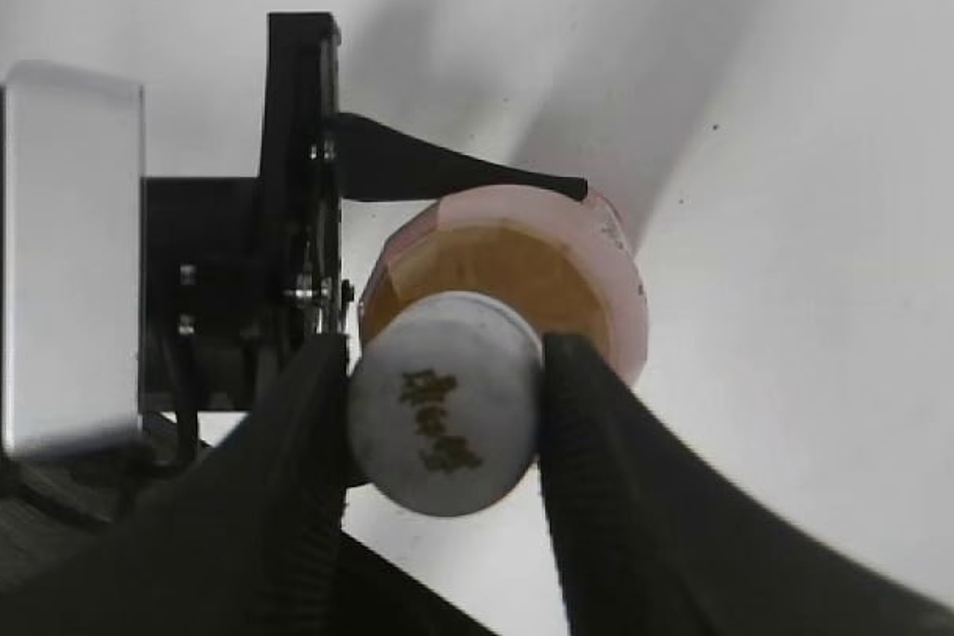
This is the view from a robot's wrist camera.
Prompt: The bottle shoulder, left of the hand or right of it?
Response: right

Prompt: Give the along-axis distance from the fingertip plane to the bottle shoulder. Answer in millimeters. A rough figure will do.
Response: 31

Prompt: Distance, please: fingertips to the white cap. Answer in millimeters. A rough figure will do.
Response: 16

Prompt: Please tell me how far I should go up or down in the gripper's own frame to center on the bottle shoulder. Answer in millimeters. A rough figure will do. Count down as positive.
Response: -5

